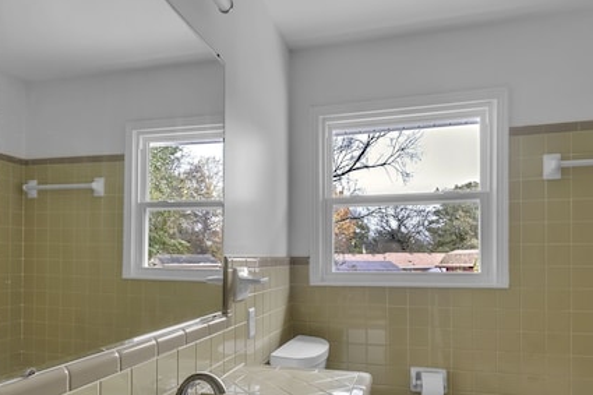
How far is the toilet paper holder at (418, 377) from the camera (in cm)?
246.1
